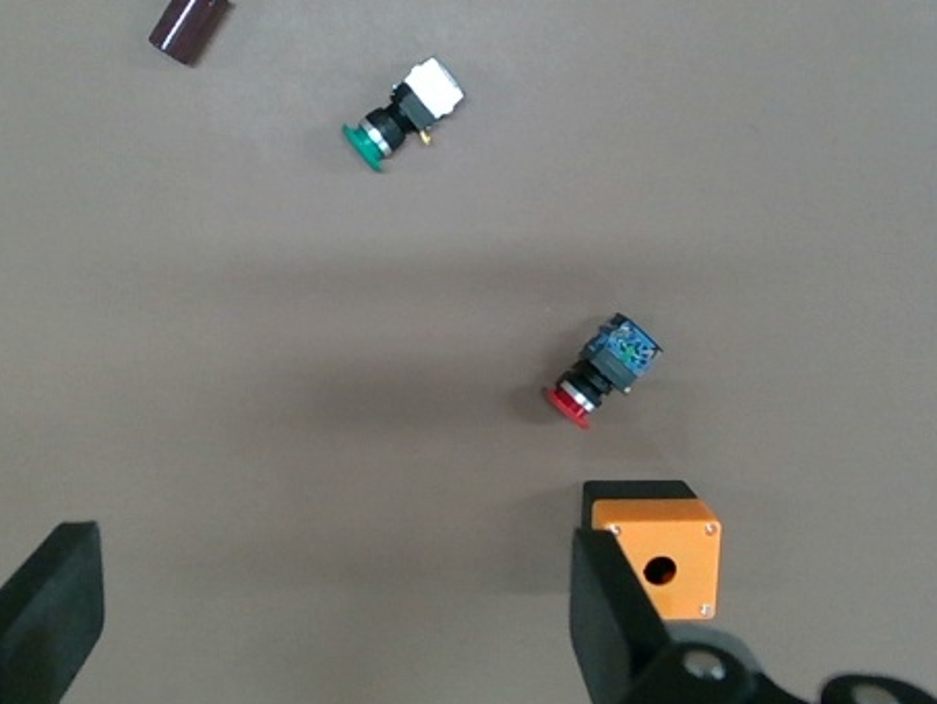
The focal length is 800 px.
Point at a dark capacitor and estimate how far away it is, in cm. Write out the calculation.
Position in the image: (180, 34)
Endpoints: (167, 5), (214, 32)
Apparent size = sqrt((214 - 167)**2 + (32 - 5)**2) = 54 px
Physical size ~ 3.3 cm
Depth = focal length * physical size / apparent size = 800 * 3.3 / 54 = 48.9 cm
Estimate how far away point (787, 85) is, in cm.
53.7
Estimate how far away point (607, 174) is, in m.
0.547
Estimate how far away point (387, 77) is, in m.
0.537
